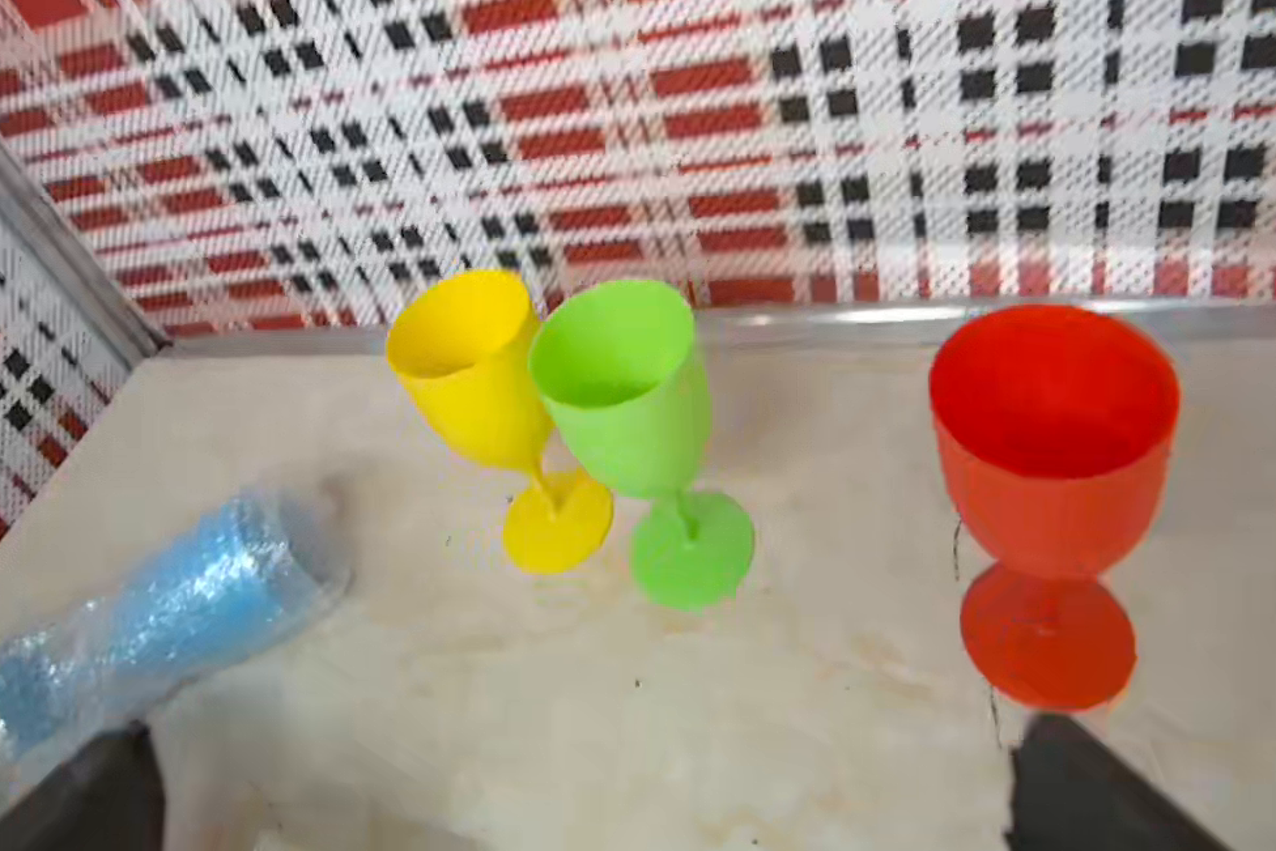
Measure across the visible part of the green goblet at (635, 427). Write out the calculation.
Real span ≈ 18.8 cm
Edge pixels: (595, 286), (686, 608)
Span in the image = √((686 - 595)² + (608 - 286)²) = 335 px
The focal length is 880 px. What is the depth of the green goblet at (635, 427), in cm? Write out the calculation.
Distance = focal length · real span / span in the image = 880 · 18.8 / 335 = 49.4 cm
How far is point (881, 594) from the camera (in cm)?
46.8
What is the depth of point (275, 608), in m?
0.533
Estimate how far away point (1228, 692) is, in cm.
38.5
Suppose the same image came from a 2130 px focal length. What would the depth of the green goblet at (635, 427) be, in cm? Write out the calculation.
Distance = focal length · real span / span in the image = 2130 · 18.8 / 335 = 119.5 cm
